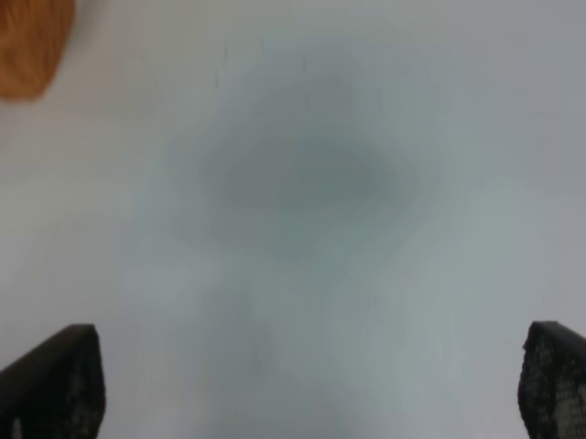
Is the basket at [27, 47] left or right of the robot hand?
=> left
From the camera's perspective on the wrist, up or down to point at the basket at [27, 47]?
=> up
Camera-to-basket at [27, 47] range (centimetres)?
=> 39.8
